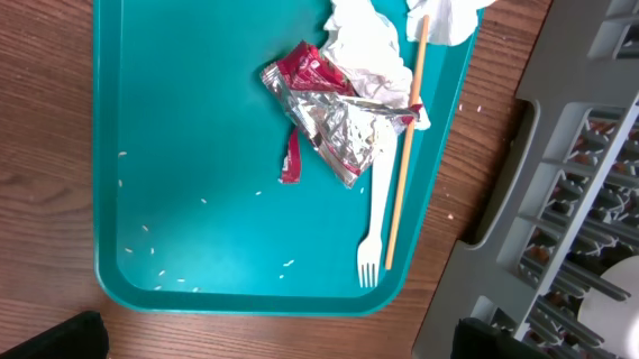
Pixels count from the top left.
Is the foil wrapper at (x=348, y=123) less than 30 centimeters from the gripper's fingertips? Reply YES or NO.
YES.

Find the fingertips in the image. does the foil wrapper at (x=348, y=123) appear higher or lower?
Higher.

